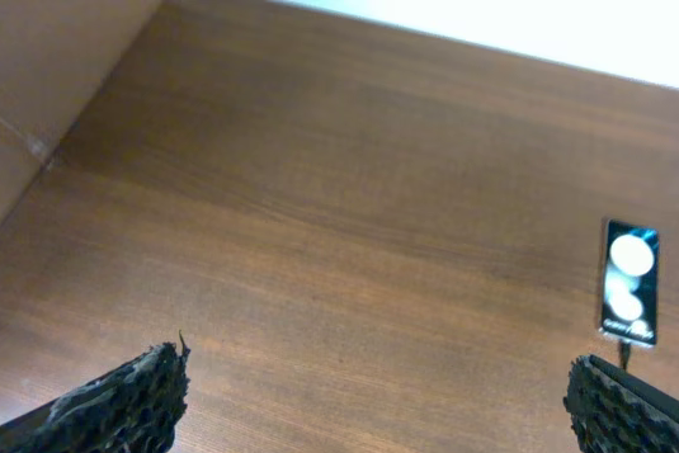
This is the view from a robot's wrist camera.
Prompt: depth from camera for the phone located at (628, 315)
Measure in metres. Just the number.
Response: 0.522

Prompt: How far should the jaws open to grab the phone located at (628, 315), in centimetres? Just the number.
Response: 7.4

